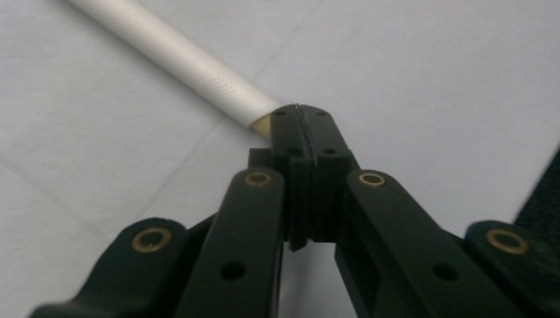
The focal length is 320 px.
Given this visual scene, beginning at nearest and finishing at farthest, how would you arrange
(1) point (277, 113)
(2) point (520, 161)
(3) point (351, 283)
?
(3) point (351, 283) → (1) point (277, 113) → (2) point (520, 161)

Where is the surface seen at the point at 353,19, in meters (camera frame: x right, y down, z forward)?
(0.028, -0.053, 0.121)

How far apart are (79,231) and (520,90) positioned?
0.559ft

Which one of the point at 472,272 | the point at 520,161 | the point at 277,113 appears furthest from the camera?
the point at 520,161

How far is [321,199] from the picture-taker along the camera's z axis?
3.25 inches

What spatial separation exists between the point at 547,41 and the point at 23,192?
0.204 meters

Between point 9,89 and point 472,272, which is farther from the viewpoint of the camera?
point 9,89

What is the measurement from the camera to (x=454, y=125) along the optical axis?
121 mm

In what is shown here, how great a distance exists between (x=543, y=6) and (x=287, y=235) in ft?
0.480

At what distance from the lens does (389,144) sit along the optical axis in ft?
0.380

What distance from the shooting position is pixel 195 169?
105 mm

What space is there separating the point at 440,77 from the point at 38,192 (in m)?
0.147

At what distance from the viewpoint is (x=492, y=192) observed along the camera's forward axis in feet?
0.391

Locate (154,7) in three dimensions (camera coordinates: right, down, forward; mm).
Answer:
(-45, -54, 111)

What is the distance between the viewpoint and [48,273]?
9.5 centimetres

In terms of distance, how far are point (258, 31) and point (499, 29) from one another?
0.099 metres

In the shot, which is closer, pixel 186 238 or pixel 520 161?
pixel 186 238

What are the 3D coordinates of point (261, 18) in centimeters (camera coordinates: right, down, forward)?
(-0.7, -5.2, 11.6)

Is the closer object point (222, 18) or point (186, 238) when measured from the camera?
point (186, 238)

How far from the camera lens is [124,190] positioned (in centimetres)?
10.1

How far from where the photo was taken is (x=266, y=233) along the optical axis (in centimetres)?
6.0

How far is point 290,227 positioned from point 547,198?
11.0 cm

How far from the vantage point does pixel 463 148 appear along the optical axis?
0.394ft
